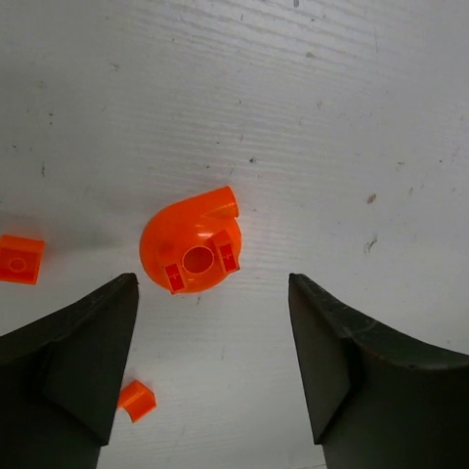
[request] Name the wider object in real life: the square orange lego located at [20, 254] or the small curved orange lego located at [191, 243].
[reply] The small curved orange lego.
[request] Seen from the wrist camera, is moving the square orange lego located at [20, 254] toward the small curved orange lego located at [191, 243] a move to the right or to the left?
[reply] Right.
